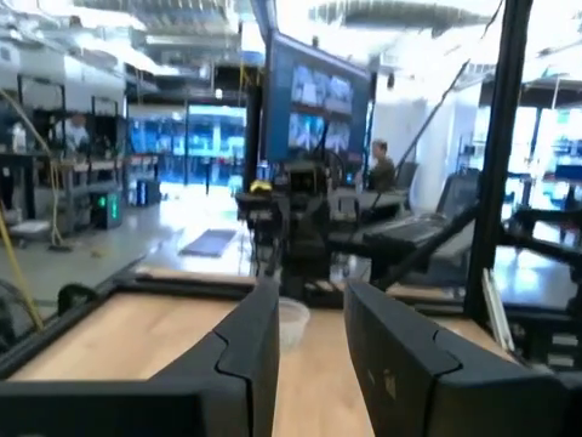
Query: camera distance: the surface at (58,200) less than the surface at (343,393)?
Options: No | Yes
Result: No
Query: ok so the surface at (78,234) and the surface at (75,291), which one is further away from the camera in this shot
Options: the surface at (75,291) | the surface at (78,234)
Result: the surface at (78,234)
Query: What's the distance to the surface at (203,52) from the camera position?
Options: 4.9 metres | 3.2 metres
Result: 4.9 metres
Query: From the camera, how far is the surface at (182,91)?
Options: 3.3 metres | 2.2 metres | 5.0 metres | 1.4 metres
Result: 5.0 metres
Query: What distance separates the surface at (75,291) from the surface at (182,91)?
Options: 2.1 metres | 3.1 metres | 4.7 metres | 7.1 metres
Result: 4.7 metres
